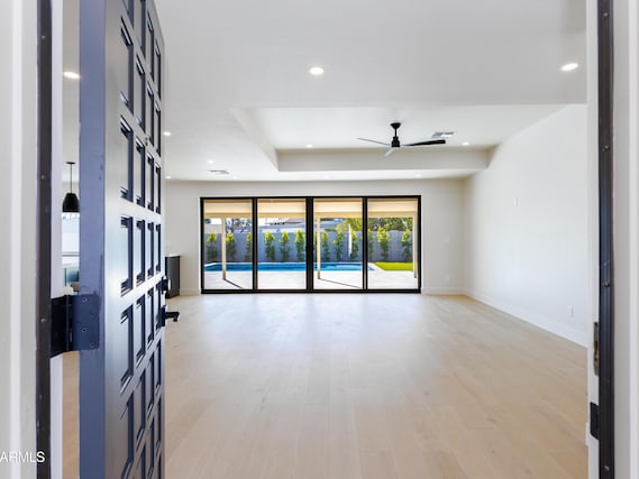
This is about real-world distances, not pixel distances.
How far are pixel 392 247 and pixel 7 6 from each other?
327 inches

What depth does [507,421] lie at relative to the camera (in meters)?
2.54

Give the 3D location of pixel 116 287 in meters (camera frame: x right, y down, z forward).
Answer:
(-0.46, 0.11, 0.87)

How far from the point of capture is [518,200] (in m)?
5.75

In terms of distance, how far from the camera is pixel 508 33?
255 centimetres

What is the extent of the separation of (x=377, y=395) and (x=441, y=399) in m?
0.48

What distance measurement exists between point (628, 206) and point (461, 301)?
7.18 meters

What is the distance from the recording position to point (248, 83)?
3327 millimetres

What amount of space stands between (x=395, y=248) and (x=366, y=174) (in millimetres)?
2010

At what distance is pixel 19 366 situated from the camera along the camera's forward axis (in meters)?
0.55

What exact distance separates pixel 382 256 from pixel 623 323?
7.98 m

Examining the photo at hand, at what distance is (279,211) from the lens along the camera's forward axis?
342 inches

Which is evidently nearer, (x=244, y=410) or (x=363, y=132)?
(x=244, y=410)

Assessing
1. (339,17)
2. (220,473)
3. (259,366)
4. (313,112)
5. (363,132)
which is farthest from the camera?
(363,132)

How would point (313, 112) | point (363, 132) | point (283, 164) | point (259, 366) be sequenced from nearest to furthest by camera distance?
point (259, 366) < point (313, 112) < point (363, 132) < point (283, 164)

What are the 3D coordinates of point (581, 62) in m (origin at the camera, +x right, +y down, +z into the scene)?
(2.07, -1.40, 3.00)

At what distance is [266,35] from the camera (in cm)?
256

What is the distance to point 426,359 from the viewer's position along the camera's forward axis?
12.6 feet

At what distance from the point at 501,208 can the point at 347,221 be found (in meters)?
3.30

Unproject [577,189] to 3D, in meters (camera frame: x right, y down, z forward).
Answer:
(2.91, -0.57, 4.28)

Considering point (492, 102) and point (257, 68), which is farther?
point (492, 102)

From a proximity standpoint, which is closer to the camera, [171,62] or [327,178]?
[171,62]

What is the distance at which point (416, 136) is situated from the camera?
19.4 feet
